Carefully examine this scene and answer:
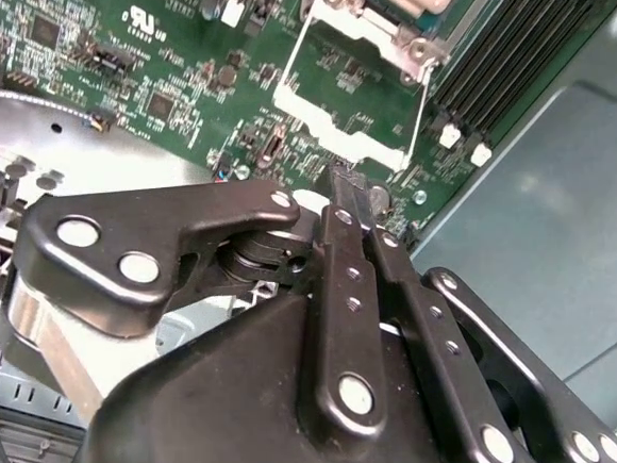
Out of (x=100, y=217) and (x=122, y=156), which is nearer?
(x=100, y=217)

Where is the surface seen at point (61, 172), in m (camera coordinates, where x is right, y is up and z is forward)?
(-0.146, 0.035, 0.246)

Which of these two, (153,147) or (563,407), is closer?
(563,407)

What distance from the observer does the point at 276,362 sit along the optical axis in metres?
0.072

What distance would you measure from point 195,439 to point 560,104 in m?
0.215

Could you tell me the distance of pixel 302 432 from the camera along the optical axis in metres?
0.063

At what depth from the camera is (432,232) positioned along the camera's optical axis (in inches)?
9.75

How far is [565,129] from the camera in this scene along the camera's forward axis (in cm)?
18.8

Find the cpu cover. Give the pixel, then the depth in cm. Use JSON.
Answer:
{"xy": [372, 150], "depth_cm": 16.7}

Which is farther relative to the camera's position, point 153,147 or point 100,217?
point 153,147

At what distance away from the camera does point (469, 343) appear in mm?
114

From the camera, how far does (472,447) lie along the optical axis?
0.067 m

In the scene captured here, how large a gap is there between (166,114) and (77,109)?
4.5cm

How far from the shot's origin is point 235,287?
0.112 metres

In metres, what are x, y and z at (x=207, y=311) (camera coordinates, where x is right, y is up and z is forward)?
(-0.042, -0.033, 0.178)

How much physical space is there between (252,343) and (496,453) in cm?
4.3

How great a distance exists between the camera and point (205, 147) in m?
0.223

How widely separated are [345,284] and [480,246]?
5.53 inches
